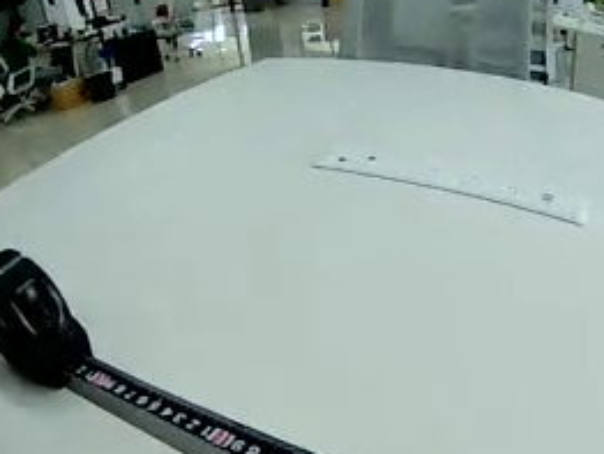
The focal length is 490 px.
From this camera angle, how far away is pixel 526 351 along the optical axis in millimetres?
293

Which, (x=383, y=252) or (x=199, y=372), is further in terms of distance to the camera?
(x=383, y=252)

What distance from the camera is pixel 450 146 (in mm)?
598

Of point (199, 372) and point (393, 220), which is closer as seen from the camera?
point (199, 372)

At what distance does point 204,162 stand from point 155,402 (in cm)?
39.2

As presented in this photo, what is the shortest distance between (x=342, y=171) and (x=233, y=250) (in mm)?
184

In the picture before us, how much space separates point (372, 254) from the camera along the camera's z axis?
0.396 meters

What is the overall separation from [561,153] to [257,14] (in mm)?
6100

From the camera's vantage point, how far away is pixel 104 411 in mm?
268

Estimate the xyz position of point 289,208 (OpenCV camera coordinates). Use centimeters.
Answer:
(-1.2, -1.8, 47.3)

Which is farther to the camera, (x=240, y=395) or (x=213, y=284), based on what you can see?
(x=213, y=284)

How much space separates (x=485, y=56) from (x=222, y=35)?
16.862ft

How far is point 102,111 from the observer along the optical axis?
401.5 cm

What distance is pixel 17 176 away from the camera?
9.986ft

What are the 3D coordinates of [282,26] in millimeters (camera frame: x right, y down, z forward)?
(-159, -2467, 5634)

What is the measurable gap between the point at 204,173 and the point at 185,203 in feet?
0.252

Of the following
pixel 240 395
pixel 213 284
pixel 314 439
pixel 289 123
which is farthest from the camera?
pixel 289 123

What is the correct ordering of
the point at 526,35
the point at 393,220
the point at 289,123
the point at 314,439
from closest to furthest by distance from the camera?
1. the point at 314,439
2. the point at 393,220
3. the point at 289,123
4. the point at 526,35

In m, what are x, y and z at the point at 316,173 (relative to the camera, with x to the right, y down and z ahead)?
(0.017, -0.059, 0.539)

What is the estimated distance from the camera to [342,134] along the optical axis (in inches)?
25.38

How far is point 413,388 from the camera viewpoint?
0.893 ft

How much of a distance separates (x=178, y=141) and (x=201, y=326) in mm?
422

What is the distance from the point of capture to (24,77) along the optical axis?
4.704 meters
